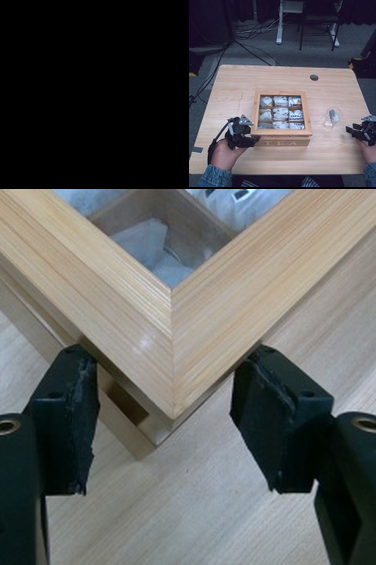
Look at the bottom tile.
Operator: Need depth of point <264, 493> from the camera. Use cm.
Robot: Around 18.6 centimeters.
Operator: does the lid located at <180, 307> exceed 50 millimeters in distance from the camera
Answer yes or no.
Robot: Yes.
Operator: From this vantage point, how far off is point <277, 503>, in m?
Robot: Around 0.186 meters.
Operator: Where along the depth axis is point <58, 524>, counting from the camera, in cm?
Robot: Around 15.9 centimeters.
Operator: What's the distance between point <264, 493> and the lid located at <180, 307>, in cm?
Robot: Around 12.8 centimeters.
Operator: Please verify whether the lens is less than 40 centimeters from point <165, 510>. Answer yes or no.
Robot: Yes.
